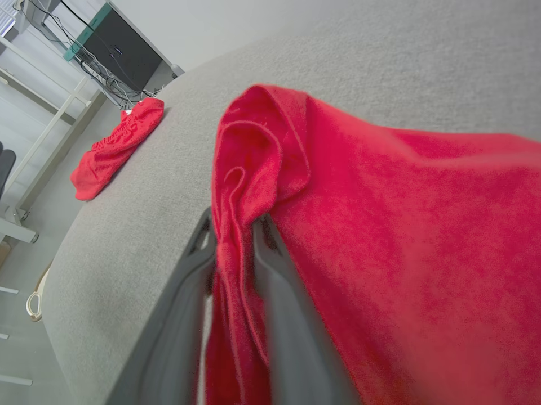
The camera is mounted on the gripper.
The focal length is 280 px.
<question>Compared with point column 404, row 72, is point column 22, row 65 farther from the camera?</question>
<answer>Yes</answer>
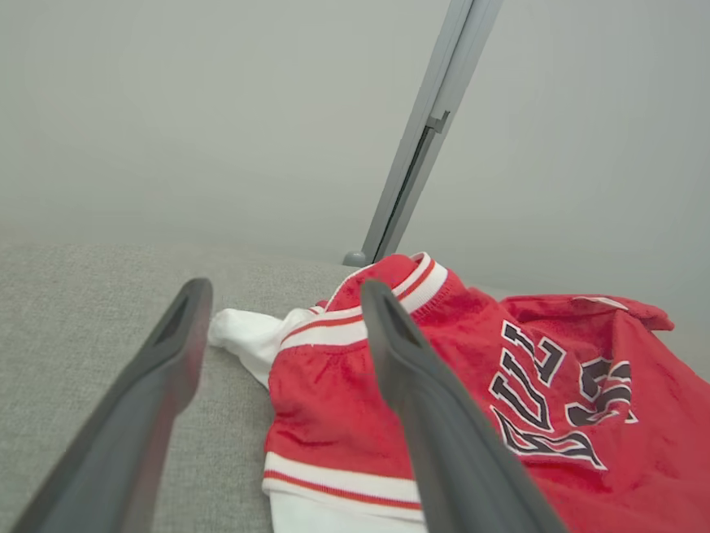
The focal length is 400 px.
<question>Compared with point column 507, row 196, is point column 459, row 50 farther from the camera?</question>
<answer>No</answer>
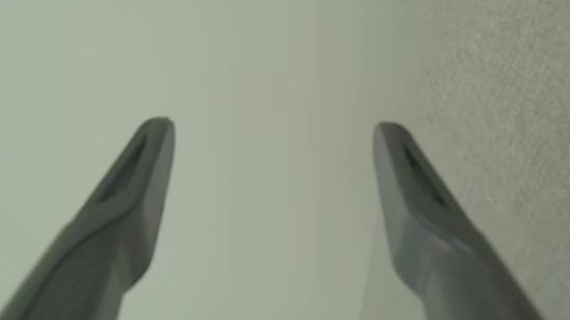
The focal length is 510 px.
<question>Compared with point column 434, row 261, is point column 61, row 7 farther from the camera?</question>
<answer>Yes</answer>
